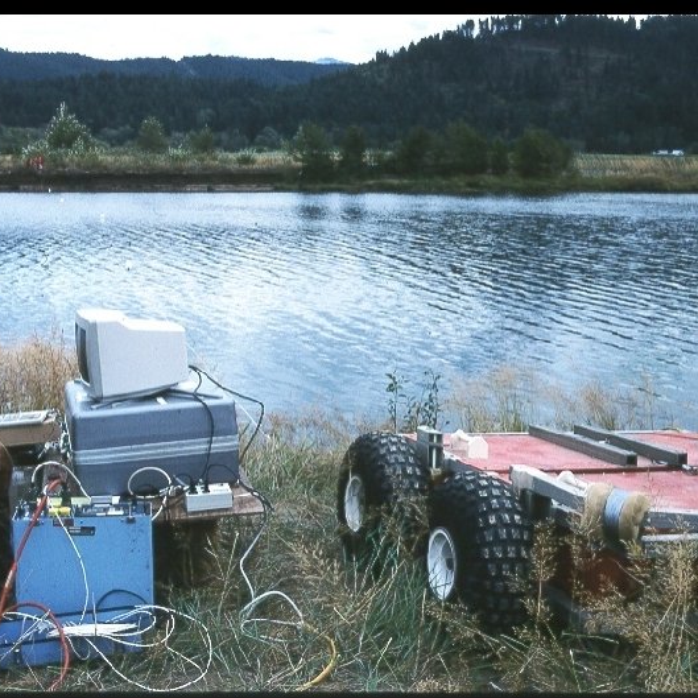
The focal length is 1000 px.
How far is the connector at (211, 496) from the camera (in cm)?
400.8
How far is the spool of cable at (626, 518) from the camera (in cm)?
327.7
